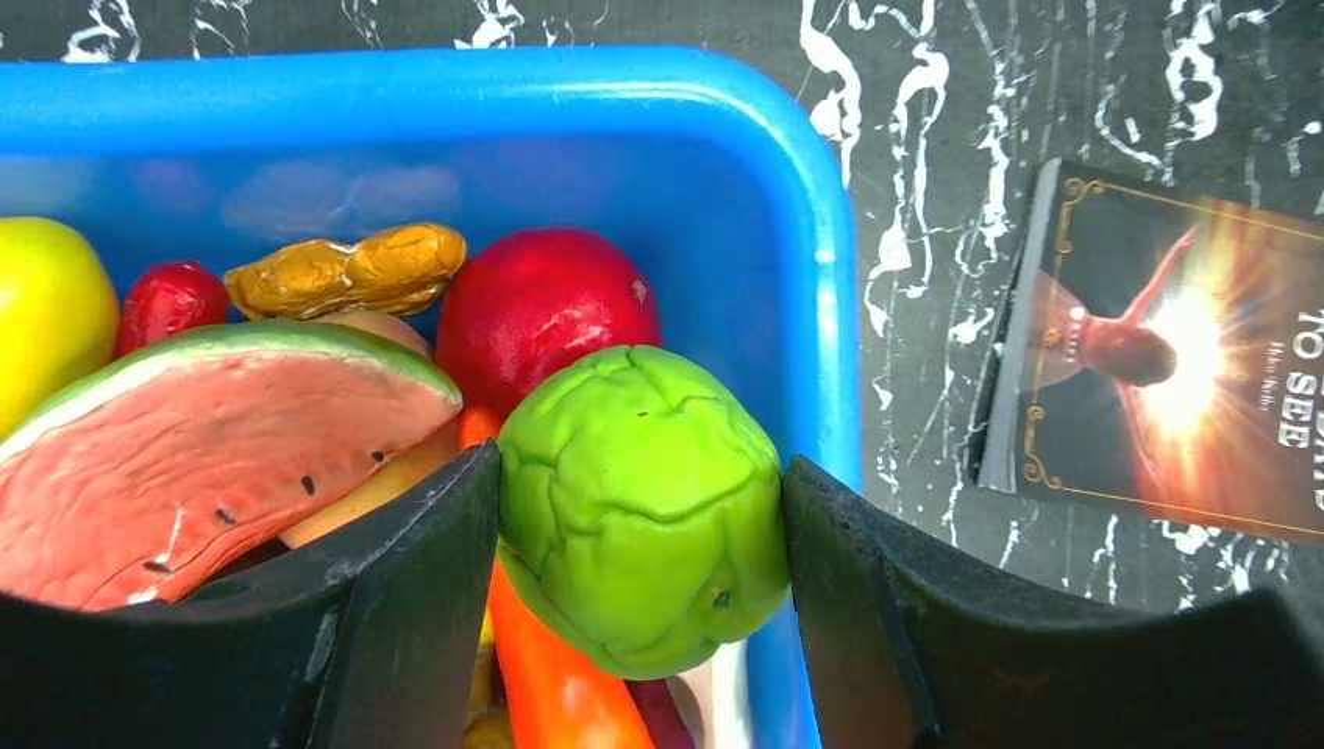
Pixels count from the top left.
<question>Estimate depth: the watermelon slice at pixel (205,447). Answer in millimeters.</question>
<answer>~161 millimeters</answer>
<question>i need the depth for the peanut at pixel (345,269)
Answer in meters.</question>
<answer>~0.200 meters</answer>
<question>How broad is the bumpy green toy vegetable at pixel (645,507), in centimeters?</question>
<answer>~6.0 centimeters</answer>
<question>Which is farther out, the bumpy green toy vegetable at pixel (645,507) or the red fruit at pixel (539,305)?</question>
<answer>the red fruit</answer>
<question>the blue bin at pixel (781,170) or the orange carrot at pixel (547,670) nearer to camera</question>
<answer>the blue bin</answer>
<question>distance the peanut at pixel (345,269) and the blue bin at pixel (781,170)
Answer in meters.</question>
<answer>~0.131 meters</answer>
